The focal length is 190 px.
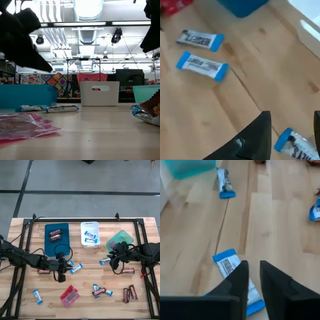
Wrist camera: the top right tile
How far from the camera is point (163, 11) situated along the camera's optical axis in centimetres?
46.5

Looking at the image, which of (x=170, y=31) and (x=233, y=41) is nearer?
(x=233, y=41)

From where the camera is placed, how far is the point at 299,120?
255 mm

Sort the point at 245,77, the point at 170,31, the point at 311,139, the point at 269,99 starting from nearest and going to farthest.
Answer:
the point at 311,139
the point at 269,99
the point at 245,77
the point at 170,31

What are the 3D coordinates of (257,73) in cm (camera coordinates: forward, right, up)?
(31.2, 2.9, 0.9)

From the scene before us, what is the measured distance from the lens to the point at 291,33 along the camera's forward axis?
12.88 inches

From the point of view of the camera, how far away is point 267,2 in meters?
0.381

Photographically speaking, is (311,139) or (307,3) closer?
(311,139)

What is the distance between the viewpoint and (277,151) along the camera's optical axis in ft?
0.808

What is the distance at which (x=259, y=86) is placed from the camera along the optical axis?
0.984 ft

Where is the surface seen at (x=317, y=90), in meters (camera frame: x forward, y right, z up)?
(0.265, 0.111, -0.015)

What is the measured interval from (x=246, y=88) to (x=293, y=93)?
0.074 meters

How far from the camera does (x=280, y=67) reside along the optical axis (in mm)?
303

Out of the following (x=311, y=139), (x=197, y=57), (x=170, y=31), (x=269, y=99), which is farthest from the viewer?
(x=170, y=31)

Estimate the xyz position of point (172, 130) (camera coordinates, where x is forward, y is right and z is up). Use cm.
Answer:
(31.5, -9.9, -7.6)

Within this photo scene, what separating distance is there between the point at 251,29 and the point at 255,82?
10.9 cm

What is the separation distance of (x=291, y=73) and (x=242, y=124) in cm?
10.4

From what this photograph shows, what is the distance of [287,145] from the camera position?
0.773 feet

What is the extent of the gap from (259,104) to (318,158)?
113 mm

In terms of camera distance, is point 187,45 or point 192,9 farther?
point 192,9

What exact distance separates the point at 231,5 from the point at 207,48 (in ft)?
0.284

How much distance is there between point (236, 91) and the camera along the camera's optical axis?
12.20 inches

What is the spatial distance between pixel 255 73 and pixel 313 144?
140 mm
